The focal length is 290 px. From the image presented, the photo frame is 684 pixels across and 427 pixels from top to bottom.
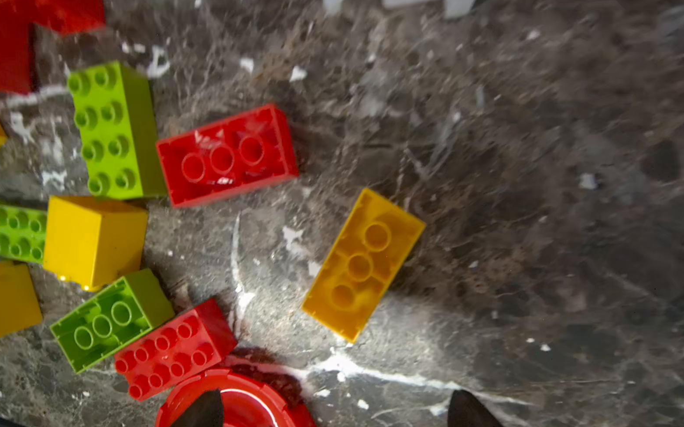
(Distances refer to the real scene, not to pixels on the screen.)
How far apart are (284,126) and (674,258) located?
19.1 centimetres

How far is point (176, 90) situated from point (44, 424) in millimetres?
248

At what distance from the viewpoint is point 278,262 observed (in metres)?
0.17

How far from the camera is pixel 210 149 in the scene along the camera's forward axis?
0.482 feet

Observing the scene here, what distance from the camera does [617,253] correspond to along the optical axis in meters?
0.14

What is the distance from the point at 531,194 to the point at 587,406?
4.21 inches

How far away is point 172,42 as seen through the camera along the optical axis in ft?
0.55

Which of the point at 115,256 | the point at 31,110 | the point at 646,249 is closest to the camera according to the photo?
the point at 646,249

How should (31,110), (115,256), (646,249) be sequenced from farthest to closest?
1. (31,110)
2. (115,256)
3. (646,249)

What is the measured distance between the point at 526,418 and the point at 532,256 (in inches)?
3.25

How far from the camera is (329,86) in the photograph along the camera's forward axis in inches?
6.16

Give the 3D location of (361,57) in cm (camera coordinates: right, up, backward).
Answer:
(1.0, 7.2, -15.3)

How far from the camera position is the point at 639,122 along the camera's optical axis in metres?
0.14

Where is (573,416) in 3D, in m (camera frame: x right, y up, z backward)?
(0.120, -0.099, -0.148)

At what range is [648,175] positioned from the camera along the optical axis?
0.14 metres

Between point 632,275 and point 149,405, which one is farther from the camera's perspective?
point 149,405

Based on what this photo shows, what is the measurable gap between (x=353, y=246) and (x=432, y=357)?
7.6 centimetres

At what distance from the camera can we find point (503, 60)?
0.14 meters

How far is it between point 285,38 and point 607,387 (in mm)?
233

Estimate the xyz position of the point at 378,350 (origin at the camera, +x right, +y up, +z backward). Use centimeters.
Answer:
(2.1, -7.3, -16.1)

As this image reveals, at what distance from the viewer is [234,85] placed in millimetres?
164

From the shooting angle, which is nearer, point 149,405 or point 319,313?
point 319,313
